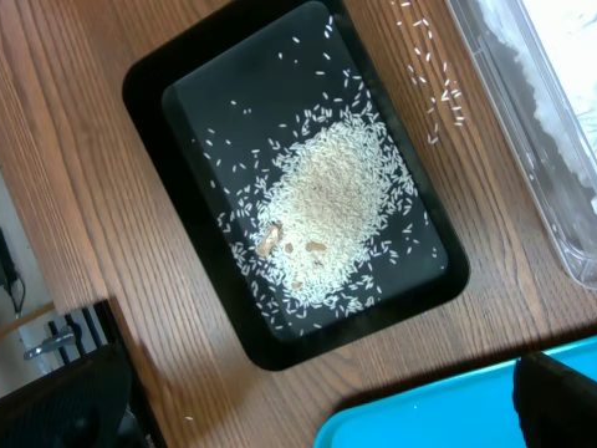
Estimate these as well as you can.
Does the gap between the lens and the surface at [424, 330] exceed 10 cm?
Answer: yep
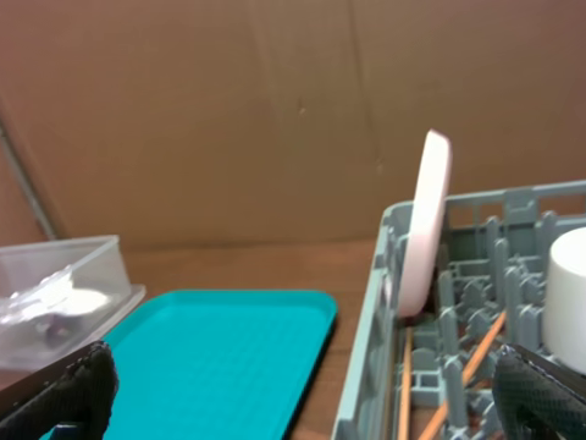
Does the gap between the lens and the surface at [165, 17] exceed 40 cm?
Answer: yep
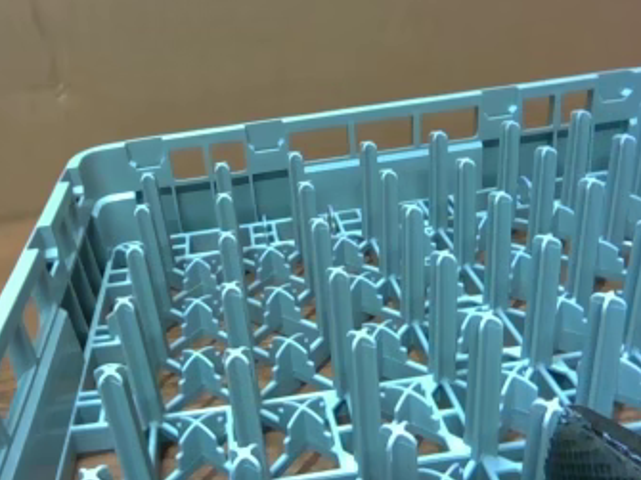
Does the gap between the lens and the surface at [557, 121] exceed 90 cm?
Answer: nope
